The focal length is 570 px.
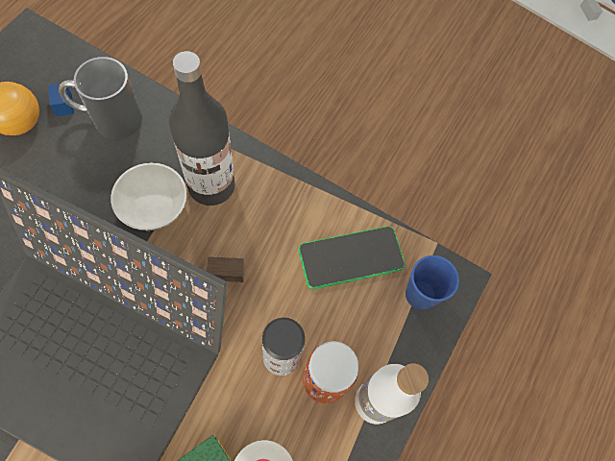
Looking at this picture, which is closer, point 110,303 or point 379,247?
point 110,303

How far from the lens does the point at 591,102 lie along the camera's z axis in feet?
6.27

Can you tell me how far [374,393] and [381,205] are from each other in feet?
3.58

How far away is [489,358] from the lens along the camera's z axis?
61.16 inches

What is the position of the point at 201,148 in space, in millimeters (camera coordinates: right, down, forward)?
(-139, -107, 742)

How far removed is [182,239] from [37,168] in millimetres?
266

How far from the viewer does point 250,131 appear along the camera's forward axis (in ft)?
5.86

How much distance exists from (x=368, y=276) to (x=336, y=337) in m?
0.11

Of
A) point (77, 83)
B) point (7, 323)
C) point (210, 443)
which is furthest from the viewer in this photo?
point (77, 83)

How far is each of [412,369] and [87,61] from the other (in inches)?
25.83

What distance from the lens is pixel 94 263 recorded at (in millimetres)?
753

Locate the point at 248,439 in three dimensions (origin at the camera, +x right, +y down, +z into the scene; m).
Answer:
(-0.080, 0.285, 0.773)

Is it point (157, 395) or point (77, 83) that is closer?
point (157, 395)

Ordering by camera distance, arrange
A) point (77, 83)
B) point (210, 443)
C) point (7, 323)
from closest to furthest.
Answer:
point (210, 443)
point (7, 323)
point (77, 83)

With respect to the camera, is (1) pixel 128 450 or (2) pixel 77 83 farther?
(2) pixel 77 83

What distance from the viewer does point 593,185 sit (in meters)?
1.79

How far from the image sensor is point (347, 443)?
779 millimetres

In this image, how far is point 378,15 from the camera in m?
2.00

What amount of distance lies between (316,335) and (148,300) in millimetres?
245

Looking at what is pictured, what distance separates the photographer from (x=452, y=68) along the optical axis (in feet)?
6.33

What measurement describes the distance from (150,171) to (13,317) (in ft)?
0.94

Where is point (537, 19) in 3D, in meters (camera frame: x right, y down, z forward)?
(0.826, -0.757, 2.038)

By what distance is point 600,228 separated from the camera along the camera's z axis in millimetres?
1729
